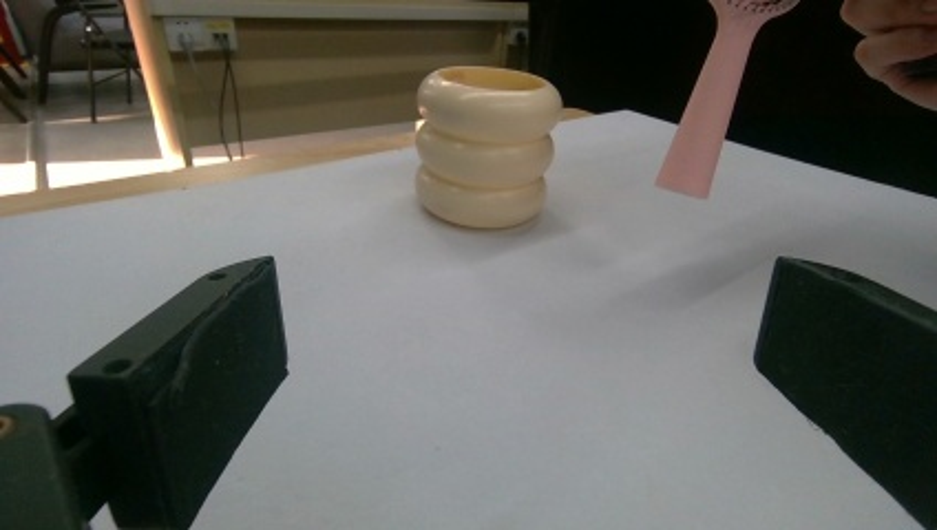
Operator: How wide does the hand have to open to take the cup, in centimeters? Just the number.
Robot: 9.9
Operator: What is the depth value of the cup, in centimeters? Just the number.
Robot: 32.3
